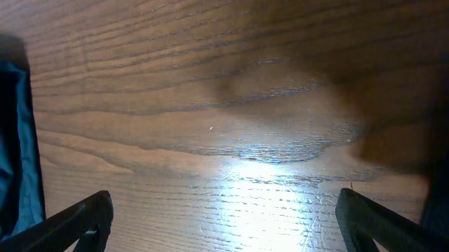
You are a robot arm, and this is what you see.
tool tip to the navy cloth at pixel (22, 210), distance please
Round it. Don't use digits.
Thirty-one centimetres
